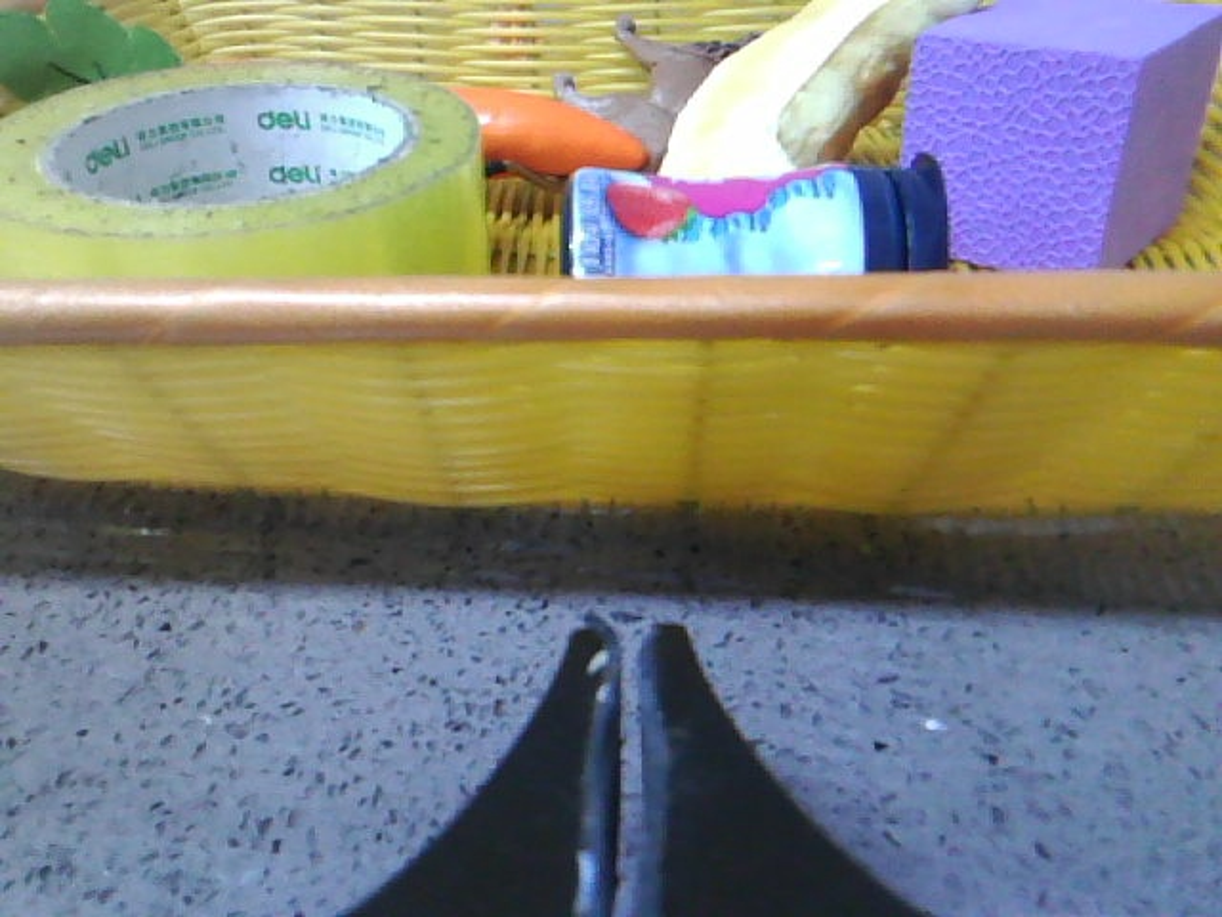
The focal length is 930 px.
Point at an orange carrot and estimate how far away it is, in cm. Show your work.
Position in the image: (545, 134)
Edge pixels: (538, 171), (555, 101)
Size in pixels = sqrt((555 - 538)^2 + (171 - 101)^2) = 72 px
Actual size ≈ 2.2 cm
Depth = focal length * actual size / size in pixels = 930 * 2.2 / 72 = 28.4 cm
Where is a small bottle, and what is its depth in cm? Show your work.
Position in the image: (837, 218)
Edge pixels: (564, 227), (946, 212)
Size in pixels = sqrt((946 - 564)^2 + (227 - 212)^2) = 382 px
Actual size ≈ 8.0 cm
Depth = focal length * actual size / size in pixels = 930 * 8.0 / 382 = 19.5 cm
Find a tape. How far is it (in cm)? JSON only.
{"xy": [201, 170], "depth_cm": 25.5}
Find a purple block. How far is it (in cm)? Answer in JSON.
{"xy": [1058, 109], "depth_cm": 23.6}
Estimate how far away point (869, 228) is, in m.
0.195
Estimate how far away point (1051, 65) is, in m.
0.233
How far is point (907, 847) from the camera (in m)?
0.141
